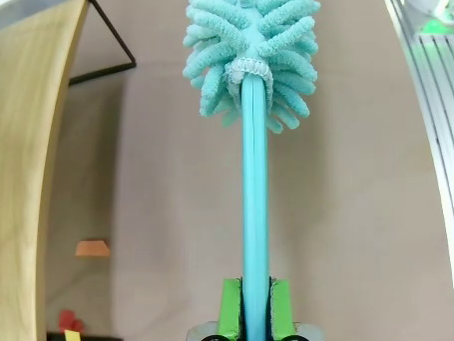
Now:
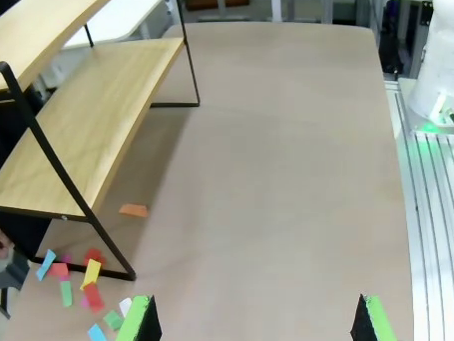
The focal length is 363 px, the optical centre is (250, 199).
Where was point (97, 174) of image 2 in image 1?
[24, 284]
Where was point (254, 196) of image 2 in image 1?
[239, 198]
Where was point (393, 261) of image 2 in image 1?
[431, 263]
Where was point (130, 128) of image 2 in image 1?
[41, 191]
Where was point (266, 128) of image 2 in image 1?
hidden
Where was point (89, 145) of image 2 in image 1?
[1, 230]
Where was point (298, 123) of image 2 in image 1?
hidden
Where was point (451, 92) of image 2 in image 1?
out of view
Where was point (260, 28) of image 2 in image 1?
out of view
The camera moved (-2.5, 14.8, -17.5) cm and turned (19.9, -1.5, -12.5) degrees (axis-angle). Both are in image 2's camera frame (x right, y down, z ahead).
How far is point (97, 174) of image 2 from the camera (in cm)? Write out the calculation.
Same point in image 1: (24, 284)
Lens distortion: too large to triangulate
Depth by eye: about 41.6 cm
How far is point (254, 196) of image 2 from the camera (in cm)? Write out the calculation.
Same point in image 1: (239, 198)
Lens distortion: small
Corrected for the turn = (239, 198) rotated by (-19.9, 1.5, 12.5) degrees = (234, 327)
Disparity in y = 327 - 196 = 131 px
Pixels from centre = 327 - 199 = 128 px
Depth = (focal length * move down - pixels from centre * move ahead) / disparity = (363 * 14.8 - 128 * (-17.5)) / 131 = (5372.4 - (-2240)) / 131 = 7612.4 / 131 = 58.1 cm
